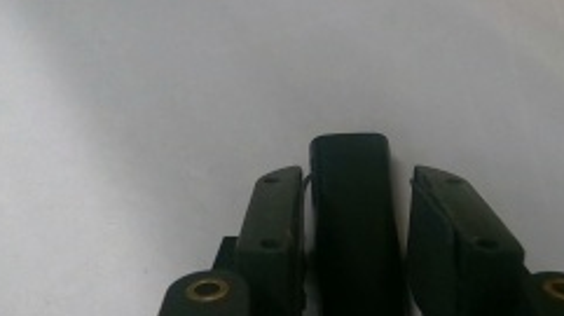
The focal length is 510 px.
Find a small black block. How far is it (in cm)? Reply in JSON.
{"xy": [354, 270], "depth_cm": 9.2}
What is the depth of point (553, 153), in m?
0.123
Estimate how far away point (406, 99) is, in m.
0.133
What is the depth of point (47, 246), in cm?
11.4
